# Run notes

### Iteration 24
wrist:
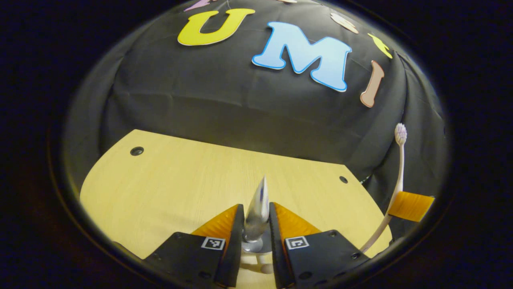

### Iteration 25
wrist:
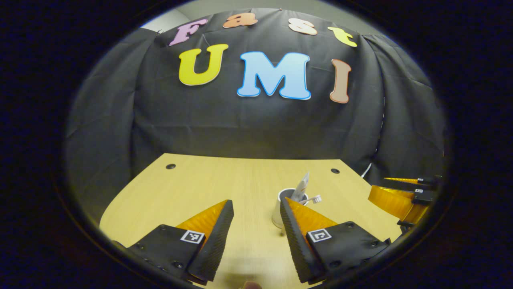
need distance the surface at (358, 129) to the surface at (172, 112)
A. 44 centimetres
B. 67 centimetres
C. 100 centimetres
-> C
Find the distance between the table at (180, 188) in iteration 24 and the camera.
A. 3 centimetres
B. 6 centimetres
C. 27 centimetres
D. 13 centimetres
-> C
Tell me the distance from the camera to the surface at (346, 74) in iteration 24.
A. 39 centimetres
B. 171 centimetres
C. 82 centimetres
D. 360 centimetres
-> A
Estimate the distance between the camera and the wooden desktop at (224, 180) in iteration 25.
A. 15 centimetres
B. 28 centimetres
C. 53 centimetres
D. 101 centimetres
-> C
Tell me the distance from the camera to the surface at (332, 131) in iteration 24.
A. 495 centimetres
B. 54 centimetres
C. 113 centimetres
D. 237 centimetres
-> B
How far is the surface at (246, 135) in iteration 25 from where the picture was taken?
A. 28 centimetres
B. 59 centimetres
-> B
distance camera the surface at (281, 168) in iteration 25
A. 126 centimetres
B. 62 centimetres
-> B
